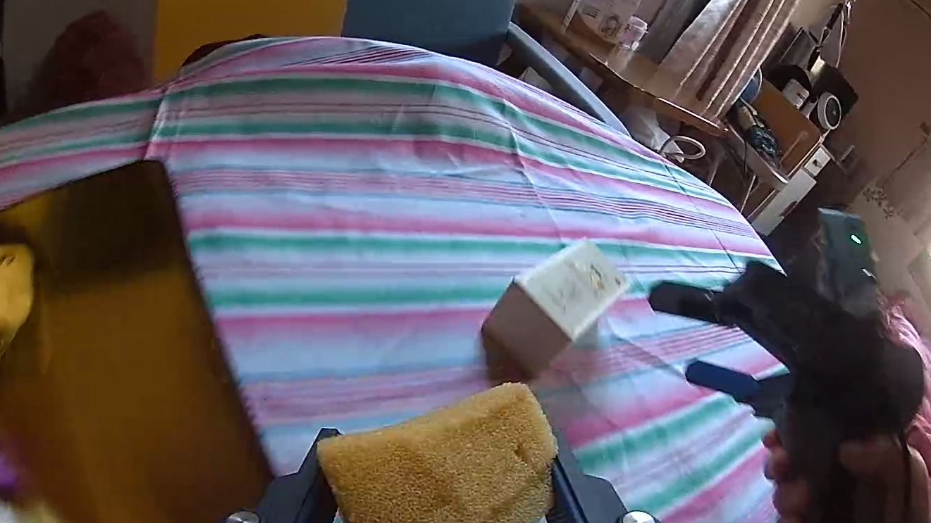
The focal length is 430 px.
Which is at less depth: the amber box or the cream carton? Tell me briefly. The amber box.
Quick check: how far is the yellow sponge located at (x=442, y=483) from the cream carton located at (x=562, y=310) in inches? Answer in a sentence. I'd say 7.6 inches.
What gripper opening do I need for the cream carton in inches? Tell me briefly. Just about 2.1 inches.
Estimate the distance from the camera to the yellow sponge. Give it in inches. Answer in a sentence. I'd estimate 3.2 inches.
